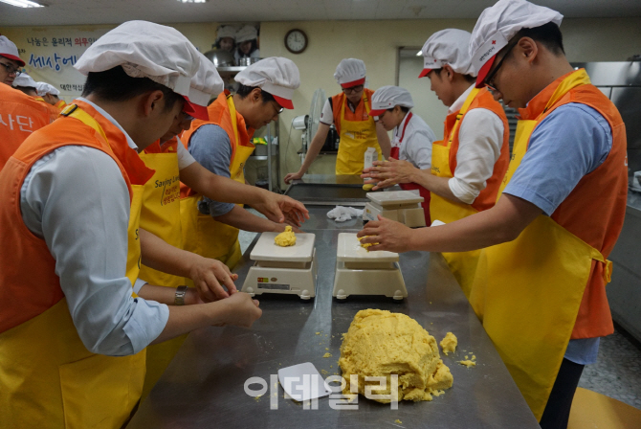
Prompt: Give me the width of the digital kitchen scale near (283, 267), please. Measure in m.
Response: Approximately 0.22 m.

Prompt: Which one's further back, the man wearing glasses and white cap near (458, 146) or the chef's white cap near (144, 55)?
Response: The man wearing glasses and white cap.

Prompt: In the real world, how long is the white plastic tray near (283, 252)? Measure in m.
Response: Approximately 0.20 m.

